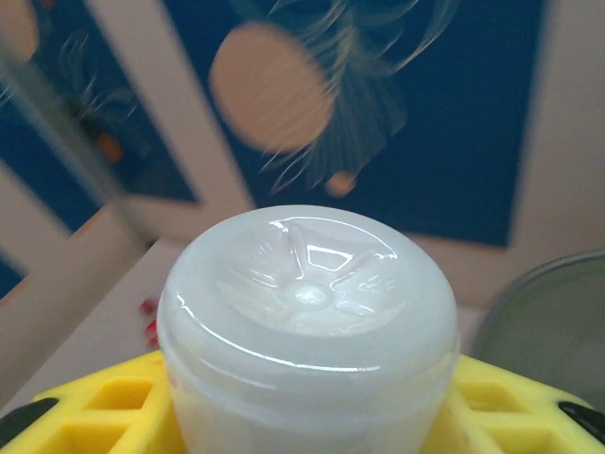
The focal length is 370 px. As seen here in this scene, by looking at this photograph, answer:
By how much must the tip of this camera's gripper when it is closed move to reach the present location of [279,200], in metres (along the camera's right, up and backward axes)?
(-0.037, 0.079, -0.530)

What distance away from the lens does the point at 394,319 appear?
0.214 ft

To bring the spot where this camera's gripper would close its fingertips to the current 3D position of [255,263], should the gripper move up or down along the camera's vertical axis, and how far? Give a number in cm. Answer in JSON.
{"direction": "up", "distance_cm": 2.6}

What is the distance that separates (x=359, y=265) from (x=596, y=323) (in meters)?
0.34

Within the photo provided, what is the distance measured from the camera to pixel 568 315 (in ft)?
1.01

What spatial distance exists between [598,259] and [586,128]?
0.442 ft

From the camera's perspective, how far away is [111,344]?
28.29 inches

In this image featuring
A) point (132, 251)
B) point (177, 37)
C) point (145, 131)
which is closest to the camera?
point (177, 37)

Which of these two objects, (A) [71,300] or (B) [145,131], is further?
(A) [71,300]

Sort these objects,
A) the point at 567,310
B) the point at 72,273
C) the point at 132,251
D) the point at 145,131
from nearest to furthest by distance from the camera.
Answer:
the point at 567,310 → the point at 145,131 → the point at 72,273 → the point at 132,251

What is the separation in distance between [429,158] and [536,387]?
405mm

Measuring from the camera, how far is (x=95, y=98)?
2.141ft

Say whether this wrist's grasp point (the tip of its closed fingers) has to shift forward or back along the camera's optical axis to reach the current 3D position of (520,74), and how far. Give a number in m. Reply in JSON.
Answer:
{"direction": "forward", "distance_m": 0.243}

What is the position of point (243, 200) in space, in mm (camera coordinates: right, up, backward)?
(-103, 47, -673)

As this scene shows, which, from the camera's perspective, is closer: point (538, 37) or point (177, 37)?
point (538, 37)

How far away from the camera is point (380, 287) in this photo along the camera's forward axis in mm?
74

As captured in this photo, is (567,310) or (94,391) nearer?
(94,391)

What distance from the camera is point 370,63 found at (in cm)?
39.2

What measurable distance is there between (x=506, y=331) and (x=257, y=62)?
15.36 inches

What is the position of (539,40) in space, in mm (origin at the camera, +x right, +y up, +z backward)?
(203, 159, -312)

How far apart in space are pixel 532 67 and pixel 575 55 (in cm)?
3.0

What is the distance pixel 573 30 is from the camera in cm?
29.8

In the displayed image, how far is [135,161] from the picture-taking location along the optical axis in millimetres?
740

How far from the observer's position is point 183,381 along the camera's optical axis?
0.200 feet

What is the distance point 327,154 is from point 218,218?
0.33 meters

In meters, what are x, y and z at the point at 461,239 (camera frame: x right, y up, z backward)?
(0.221, -0.018, -0.508)

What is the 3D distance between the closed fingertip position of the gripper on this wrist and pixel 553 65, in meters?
0.36
